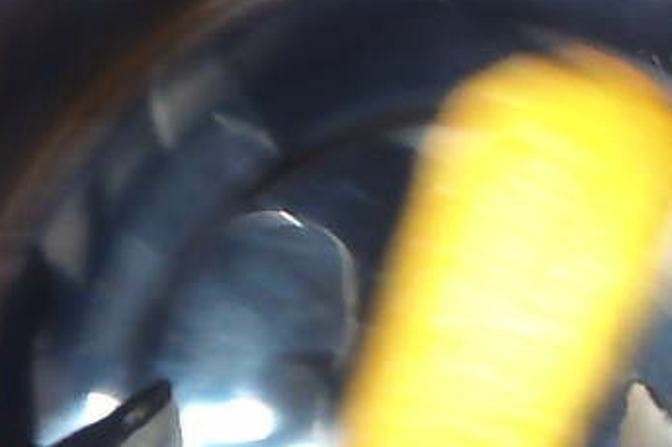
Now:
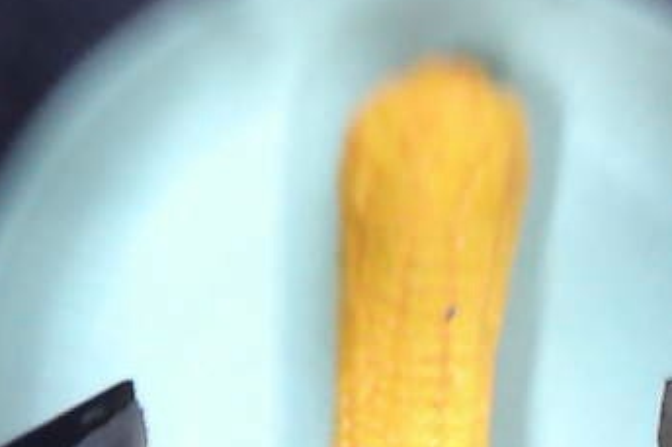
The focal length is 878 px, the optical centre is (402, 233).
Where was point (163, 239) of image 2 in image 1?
out of view
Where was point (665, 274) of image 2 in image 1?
out of view
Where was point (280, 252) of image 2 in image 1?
out of view
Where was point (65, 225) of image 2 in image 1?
out of view
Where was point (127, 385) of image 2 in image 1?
on the gripper
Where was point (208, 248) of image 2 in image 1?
out of view
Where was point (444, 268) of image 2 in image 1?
out of view
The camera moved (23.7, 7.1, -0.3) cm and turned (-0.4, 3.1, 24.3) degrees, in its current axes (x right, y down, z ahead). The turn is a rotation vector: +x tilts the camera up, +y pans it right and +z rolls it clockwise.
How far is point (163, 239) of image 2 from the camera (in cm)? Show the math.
In image 1: out of view, so can't triangulate
Depth by eye ≈ 20.6 cm
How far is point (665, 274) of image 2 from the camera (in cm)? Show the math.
In image 1: out of view, so can't triangulate
Depth by eye ≈ 20.3 cm
